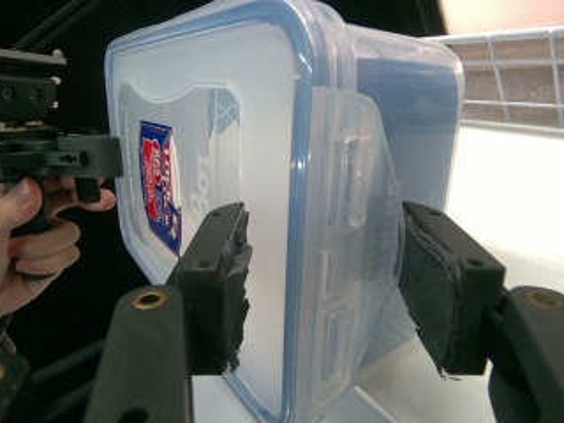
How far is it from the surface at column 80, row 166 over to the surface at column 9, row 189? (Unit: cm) 6.3 centimeters
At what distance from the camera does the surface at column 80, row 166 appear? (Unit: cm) 22.6 centimeters
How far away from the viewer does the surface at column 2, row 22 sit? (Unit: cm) 96.3 centimeters
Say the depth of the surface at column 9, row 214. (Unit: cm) 24.8 centimeters
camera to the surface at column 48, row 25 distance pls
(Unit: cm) 96.7 centimeters
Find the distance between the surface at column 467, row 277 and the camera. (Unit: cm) 7.2 centimeters
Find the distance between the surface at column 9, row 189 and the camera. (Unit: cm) 24.9 centimeters
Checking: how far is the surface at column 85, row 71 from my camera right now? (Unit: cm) 104.4 centimeters
